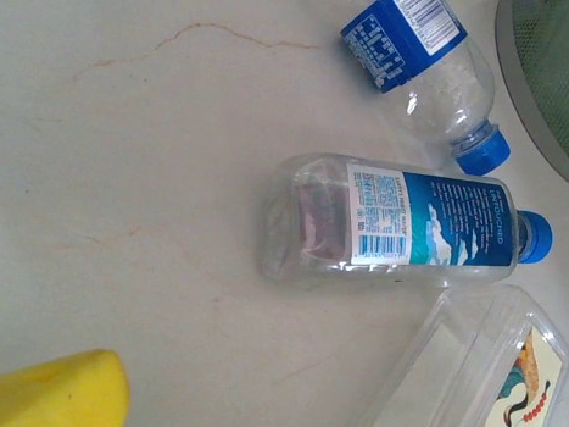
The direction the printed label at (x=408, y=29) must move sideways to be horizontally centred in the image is left.
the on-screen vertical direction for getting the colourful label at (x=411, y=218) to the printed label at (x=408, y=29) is up
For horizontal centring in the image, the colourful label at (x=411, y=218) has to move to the left.
